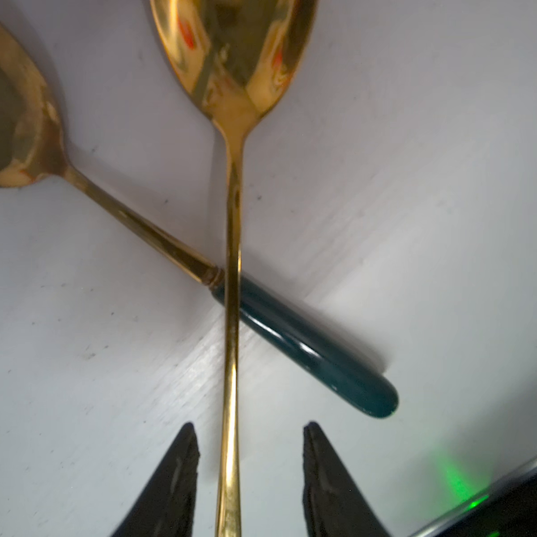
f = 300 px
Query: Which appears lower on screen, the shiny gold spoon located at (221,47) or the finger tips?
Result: the finger tips
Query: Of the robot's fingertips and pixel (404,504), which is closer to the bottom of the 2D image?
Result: pixel (404,504)
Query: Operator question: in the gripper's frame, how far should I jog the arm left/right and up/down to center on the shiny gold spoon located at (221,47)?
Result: left by 0.6 cm, up by 9.9 cm
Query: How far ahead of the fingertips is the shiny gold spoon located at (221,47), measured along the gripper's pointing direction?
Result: 1.9 cm
